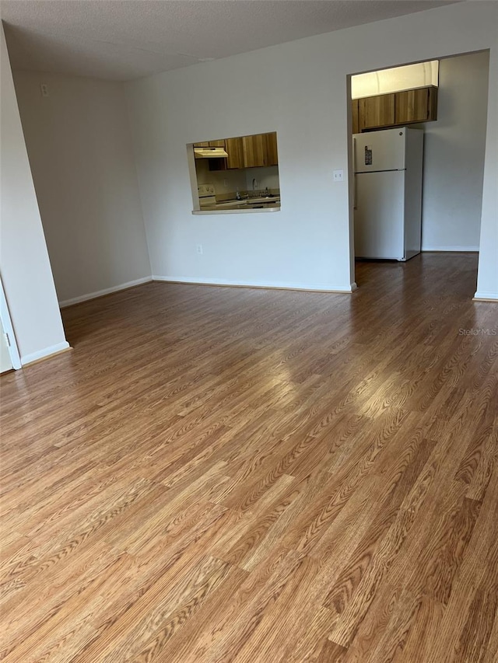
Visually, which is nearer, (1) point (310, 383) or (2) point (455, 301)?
(1) point (310, 383)

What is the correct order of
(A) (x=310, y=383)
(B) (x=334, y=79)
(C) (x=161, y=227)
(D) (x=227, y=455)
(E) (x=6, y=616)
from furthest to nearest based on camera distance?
1. (C) (x=161, y=227)
2. (B) (x=334, y=79)
3. (A) (x=310, y=383)
4. (D) (x=227, y=455)
5. (E) (x=6, y=616)

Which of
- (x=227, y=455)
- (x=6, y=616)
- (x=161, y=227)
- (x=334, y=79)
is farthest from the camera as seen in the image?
(x=161, y=227)

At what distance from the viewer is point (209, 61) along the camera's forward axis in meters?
5.03

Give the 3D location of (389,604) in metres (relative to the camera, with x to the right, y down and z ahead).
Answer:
(0.42, 0.82, 1.41)

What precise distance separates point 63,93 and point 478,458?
5.45 meters

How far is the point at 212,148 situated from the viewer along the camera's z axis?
734 centimetres

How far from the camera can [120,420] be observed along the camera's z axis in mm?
2684

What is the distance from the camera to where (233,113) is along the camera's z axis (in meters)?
5.12

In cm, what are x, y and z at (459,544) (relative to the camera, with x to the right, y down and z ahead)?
(72, 73, 161)

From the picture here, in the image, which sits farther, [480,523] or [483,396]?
[483,396]

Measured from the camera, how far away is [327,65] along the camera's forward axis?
4.45 metres

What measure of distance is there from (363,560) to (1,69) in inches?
149

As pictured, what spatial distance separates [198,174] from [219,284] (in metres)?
2.57

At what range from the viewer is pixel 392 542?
164cm

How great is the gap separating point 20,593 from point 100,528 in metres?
0.35

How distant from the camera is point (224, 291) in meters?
5.63

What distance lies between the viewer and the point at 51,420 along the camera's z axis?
2752 mm

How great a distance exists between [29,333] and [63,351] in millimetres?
320

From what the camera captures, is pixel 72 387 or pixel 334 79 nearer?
pixel 72 387

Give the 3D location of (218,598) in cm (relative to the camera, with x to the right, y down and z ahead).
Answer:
(-10, 84, 147)

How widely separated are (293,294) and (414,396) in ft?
8.82

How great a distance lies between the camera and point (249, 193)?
27.7 feet
